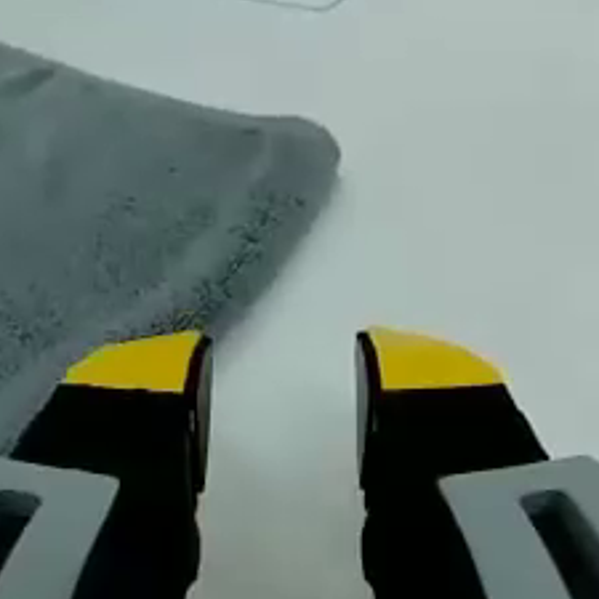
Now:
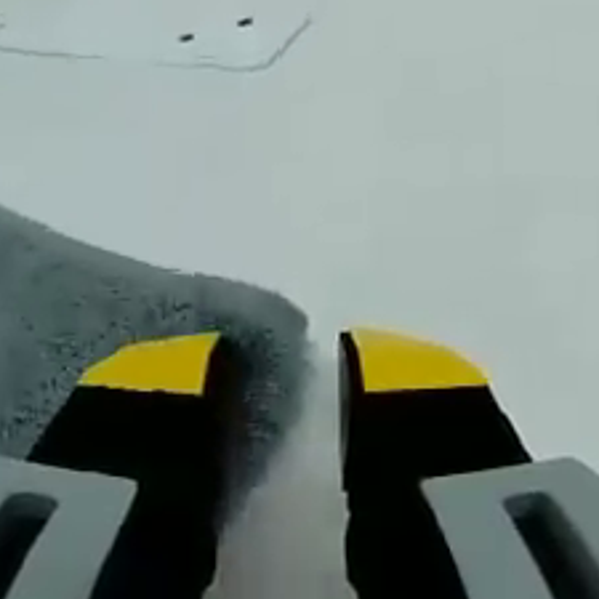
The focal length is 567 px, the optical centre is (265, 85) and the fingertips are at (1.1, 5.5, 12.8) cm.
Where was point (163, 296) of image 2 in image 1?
[248, 162]
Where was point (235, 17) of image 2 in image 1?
out of view
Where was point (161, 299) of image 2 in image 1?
[245, 168]
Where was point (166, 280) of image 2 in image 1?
[255, 140]
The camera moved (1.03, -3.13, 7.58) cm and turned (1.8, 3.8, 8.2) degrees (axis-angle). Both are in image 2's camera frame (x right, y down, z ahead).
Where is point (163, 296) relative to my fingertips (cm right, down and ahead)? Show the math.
Match in image 1: (248, 162)
Lens distortion: too large to triangulate
Estimated depth ~ 15.0 cm
Right of the camera ~ -2.9 cm
Down from the camera ~ 6.0 cm
Offset = (right, down, depth) - fingertips = (-2.9, 6.0, 15.0) - (1.1, 5.5, 12.8) = (-4.0, 0.5, 2.2) cm
If I closed now, would that point be between the fingertips? no
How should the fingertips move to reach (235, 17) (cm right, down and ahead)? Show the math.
Match in image 1: out of view, so can't triangulate
Estimated depth ~ 32.5 cm
Right of the camera = (x - centre x) * depth / focal length = (235 - 265) * 32.5 / 567 = -1.7 cm
Down from the camera = (y - centre y) * depth / focal length = (17 - 85) * 32.5 / 567 = -3.9 cm
Offset = (right, down, depth) - fingertips = (-1.7, -3.9, 32.5) - (1.1, 5.5, 12.8) = (-2.8, -9.4, 19.7) cm
If I closed now, would that point be between the fingertips? no
